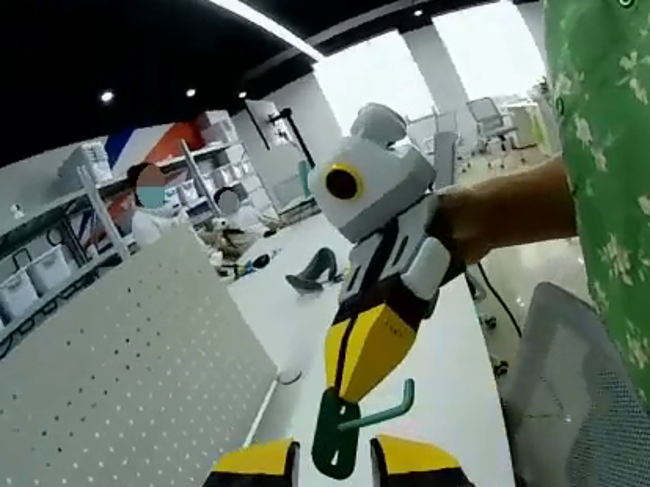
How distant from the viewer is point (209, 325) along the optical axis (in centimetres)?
53.5

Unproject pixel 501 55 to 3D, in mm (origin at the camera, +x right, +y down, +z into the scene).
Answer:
(2856, -3210, 4299)

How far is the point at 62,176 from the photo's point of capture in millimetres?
2332

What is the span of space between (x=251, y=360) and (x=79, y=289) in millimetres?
2680

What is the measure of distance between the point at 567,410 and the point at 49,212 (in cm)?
292.4

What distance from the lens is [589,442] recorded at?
20.0cm

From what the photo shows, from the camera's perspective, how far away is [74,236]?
7.962ft

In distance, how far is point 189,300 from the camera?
0.511 m

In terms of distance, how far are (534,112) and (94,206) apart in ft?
16.549

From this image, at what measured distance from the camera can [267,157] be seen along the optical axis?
5445 millimetres

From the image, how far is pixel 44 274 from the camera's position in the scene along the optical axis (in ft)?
5.295

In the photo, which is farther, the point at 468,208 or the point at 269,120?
the point at 269,120

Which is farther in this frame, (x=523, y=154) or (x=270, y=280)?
(x=523, y=154)

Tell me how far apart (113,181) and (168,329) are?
2.738 metres

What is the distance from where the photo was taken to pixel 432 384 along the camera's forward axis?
45.4 centimetres

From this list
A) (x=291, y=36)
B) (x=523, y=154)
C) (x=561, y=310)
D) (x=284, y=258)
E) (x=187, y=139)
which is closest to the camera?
(x=561, y=310)

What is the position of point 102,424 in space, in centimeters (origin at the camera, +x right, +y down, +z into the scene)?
(-27.0, 20.7, 28.8)

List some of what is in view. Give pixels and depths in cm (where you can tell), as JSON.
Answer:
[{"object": "white table", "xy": [438, 371], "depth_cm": 47.4}, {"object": "white peg board", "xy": [85, 442], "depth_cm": 25.5}, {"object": "green hook", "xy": [358, 423]}]
